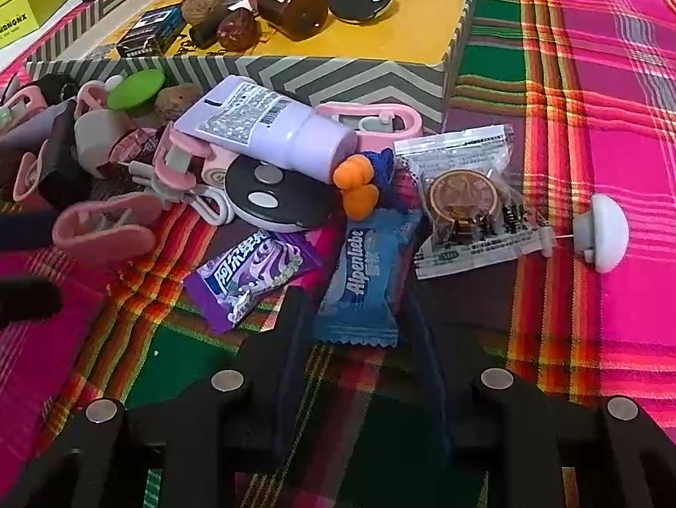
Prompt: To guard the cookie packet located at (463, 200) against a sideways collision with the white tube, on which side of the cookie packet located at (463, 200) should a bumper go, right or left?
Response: left

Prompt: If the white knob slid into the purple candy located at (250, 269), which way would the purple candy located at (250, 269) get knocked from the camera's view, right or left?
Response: left

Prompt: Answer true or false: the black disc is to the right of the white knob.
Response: false

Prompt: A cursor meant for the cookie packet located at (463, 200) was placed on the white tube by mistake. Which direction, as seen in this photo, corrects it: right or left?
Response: right

